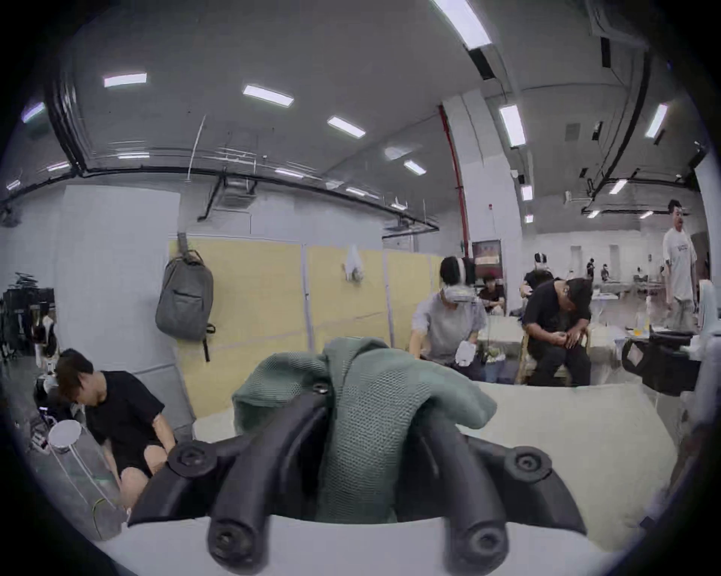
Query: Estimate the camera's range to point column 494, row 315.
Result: 9.0 ft
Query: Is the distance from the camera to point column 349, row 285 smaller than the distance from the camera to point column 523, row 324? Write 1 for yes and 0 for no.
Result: 0
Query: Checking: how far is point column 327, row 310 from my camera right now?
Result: 5.7 ft
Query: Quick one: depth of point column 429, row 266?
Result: 9.9 ft
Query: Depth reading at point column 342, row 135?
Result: 17.1 ft
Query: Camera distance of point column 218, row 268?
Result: 3.7 ft
